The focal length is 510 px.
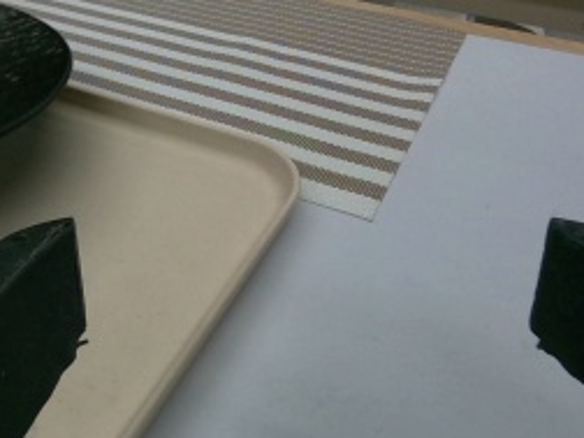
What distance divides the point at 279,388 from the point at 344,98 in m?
0.191

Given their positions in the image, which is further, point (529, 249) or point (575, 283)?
point (529, 249)

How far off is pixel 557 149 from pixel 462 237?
10.1cm

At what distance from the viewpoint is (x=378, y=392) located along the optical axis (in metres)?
0.158

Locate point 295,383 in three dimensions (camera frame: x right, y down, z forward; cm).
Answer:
(0.1, 5.1, 15.7)

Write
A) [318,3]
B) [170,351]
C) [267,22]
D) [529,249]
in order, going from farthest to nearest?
[318,3]
[267,22]
[529,249]
[170,351]

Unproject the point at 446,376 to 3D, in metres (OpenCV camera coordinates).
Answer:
(0.049, 0.050, 0.164)

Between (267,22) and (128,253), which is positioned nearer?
(128,253)

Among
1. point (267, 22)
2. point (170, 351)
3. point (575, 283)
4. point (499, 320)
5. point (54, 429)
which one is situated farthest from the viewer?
point (267, 22)

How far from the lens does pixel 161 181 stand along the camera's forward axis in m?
0.221

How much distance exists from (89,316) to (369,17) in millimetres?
339

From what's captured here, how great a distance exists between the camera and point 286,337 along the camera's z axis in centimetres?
16.9

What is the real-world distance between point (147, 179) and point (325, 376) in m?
0.118

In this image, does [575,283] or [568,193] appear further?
[568,193]

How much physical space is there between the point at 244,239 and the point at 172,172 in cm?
5.4

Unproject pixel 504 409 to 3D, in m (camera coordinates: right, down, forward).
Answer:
(0.064, 0.057, 0.158)

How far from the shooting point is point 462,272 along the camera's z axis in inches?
7.85

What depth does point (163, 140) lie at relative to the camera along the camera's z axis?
244mm

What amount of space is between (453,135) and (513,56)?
0.132m

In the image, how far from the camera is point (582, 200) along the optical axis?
0.241 m

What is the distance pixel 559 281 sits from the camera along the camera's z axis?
0.308 feet

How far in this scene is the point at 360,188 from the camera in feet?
0.768

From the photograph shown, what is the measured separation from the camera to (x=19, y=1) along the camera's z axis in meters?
0.387
